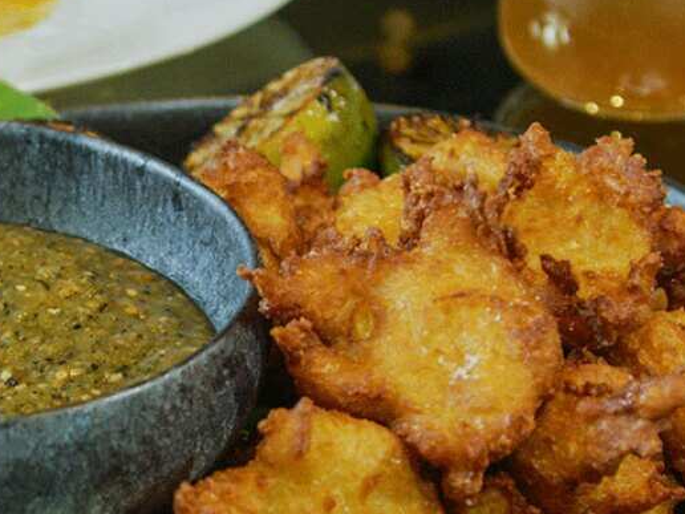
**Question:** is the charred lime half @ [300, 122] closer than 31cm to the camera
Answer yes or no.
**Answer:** No.

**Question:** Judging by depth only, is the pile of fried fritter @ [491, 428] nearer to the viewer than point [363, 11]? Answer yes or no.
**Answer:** Yes.

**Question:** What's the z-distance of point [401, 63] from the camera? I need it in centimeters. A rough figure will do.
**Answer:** 78cm.

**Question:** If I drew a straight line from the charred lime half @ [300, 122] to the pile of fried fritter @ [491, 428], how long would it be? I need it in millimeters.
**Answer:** 151mm.

